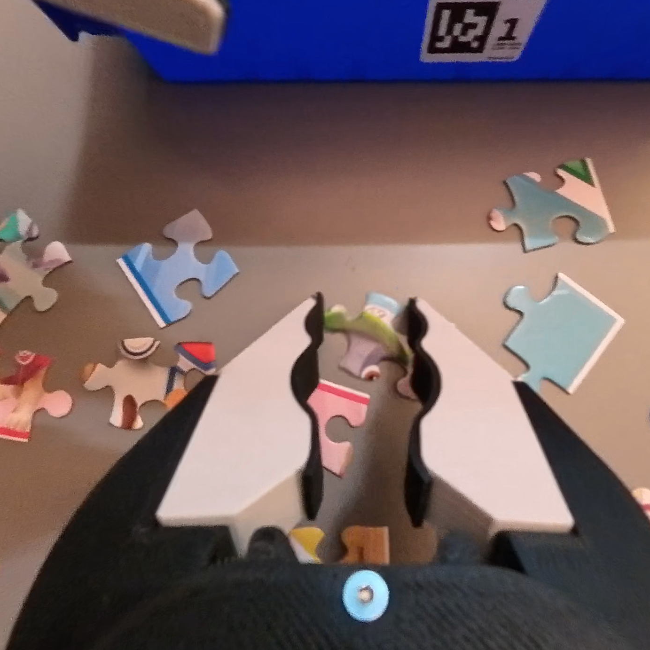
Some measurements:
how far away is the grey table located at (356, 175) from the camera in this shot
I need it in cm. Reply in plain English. The camera's distance to the grey table located at (356, 175) comes out to 16.5 cm.
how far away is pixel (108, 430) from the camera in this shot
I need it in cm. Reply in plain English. The camera's distance to pixel (108, 430) comes out to 16.0 cm.
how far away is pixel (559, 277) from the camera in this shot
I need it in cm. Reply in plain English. The camera's distance to pixel (559, 277) comes out to 14.8 cm.
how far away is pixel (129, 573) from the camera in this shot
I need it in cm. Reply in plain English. The camera's distance to pixel (129, 573) comes out to 5.9 cm.
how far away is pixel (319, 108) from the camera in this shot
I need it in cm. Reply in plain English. The camera's distance to pixel (319, 108) comes out to 17.1 cm.
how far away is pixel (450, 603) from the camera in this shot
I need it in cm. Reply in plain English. The camera's distance to pixel (450, 603) comes out to 4.7 cm.
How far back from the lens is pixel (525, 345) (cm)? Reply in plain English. Along the camera's viewing axis, pixel (525, 345) is 14.5 cm out.
